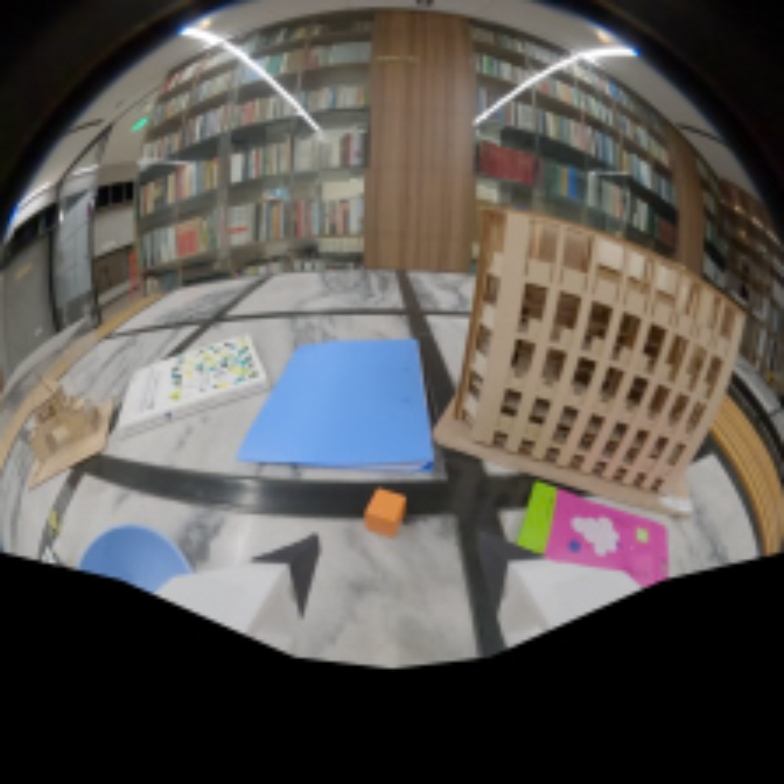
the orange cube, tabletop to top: 3 centimeters
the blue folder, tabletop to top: 2 centimeters
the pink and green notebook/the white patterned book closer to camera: the pink and green notebook
